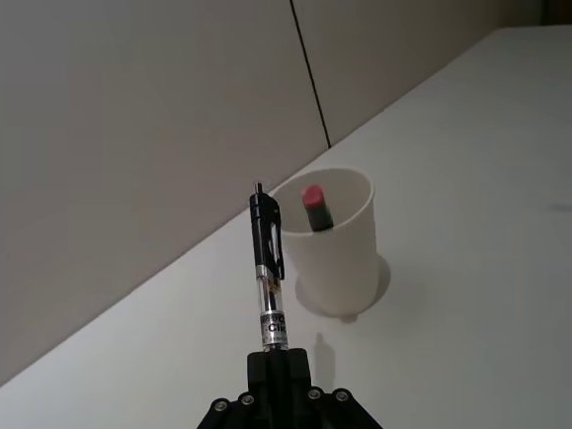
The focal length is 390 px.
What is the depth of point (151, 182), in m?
0.452
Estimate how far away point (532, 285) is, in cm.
30.1
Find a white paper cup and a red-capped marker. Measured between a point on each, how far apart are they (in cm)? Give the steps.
White paper cup: pixel (335, 261), depth ≈ 29.4 cm
Red-capped marker: pixel (320, 219), depth ≈ 28.0 cm
Difference across the image ≈ 3.4 cm
Depth difference = 29.4 − 28.0 = 1.4 cm
Distance = √(difference across the image² + depth difference²) = √(3.4² + 1.4²) = 3.7 cm
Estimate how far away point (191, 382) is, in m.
0.312
